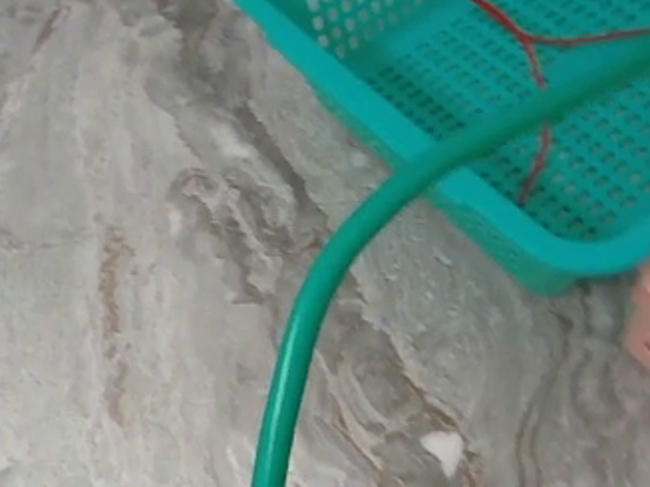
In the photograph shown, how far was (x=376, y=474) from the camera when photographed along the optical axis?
37.1 cm

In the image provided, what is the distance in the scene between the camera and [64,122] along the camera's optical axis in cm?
50.6

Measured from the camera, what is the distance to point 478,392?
15.31 inches

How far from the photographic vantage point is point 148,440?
0.388 metres

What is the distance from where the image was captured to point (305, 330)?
0.244 feet

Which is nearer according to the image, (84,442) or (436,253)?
(84,442)

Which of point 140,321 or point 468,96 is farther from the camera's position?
point 468,96

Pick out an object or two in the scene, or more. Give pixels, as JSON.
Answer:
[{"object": "red cable", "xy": [527, 38]}]

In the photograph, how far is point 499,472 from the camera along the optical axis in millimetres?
368

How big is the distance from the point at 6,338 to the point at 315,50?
0.234m

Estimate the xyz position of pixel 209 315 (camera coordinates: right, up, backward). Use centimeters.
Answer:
(-6.4, -3.9, -42.3)

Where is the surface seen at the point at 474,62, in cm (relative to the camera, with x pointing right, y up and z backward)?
(9.2, 11.3, -49.5)

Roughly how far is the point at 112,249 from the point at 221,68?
0.150 meters

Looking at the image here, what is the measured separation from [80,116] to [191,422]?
23.3cm

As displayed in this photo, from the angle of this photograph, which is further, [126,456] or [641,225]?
[126,456]

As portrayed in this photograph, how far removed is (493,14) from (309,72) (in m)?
0.190

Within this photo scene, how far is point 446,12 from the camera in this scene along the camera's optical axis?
51.8cm

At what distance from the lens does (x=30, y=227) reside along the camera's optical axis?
464 mm
